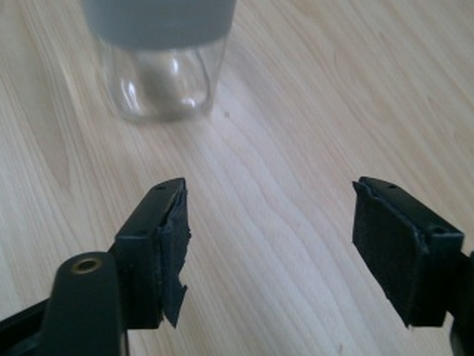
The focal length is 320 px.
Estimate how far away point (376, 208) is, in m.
0.088
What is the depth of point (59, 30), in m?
0.228
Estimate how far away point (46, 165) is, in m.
0.191
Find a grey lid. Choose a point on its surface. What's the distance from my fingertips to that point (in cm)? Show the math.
Where the fingertips would meet: at (269, 196), depth ≈ 11.2 cm
Grey lid: at (137, 24), depth ≈ 13.8 cm
Ahead = object depth − fingertip depth = 13.8 − 11.2 = 2.6 cm
Right of the fingertips ≈ -5.5 cm
Down from the fingertips ≈ -7.3 cm
Distance = √(ahead² + right² + down²) = √(2.6² + (-5.5)² + (-7.3)²) = 9.5 cm
